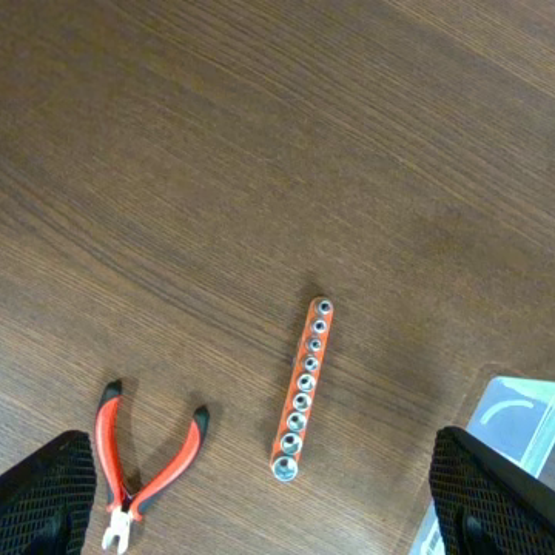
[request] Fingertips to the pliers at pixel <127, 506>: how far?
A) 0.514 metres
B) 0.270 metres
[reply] B)
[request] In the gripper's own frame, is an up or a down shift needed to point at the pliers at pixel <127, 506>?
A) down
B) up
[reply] A)
